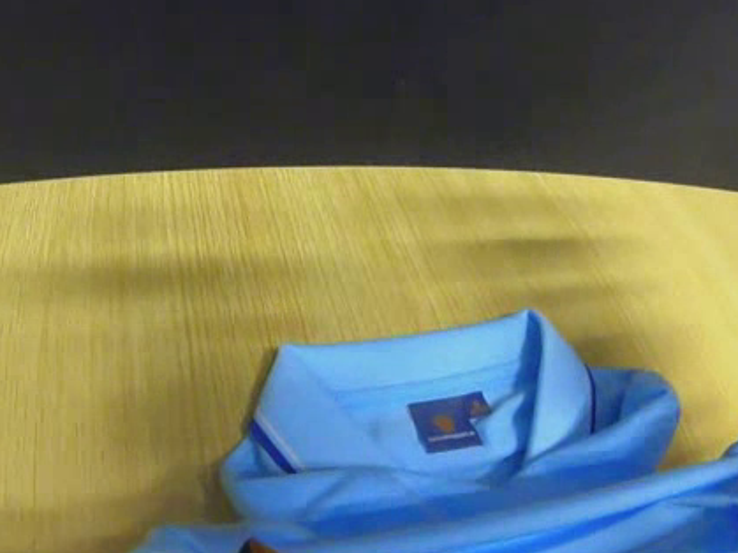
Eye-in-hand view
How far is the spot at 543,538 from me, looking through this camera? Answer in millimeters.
around 194 mm
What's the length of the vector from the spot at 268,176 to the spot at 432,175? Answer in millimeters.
around 105 mm
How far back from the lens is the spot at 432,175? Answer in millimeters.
around 356 mm
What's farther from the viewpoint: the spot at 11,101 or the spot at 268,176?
the spot at 268,176
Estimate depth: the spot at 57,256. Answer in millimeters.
around 253 mm
